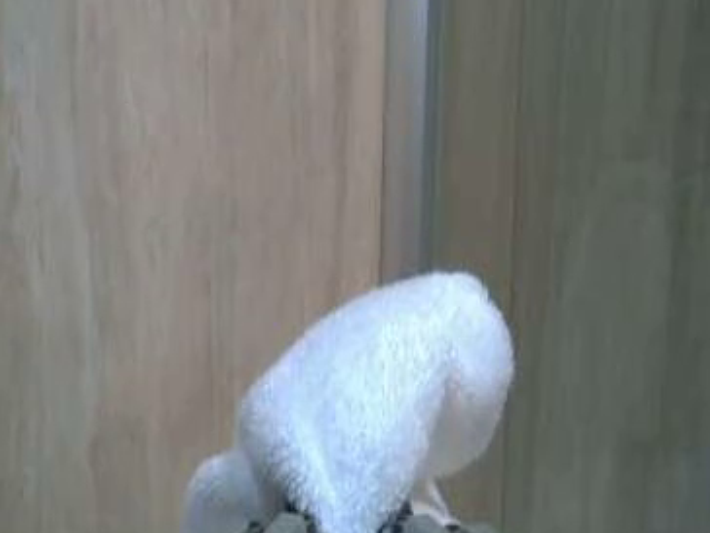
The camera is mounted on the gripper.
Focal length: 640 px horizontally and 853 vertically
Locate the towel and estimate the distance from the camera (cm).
(375, 416), 17.5 cm
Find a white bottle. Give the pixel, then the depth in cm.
not visible
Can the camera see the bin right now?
no
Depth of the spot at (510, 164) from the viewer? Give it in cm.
59.1 cm
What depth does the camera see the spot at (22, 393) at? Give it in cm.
29.8 cm
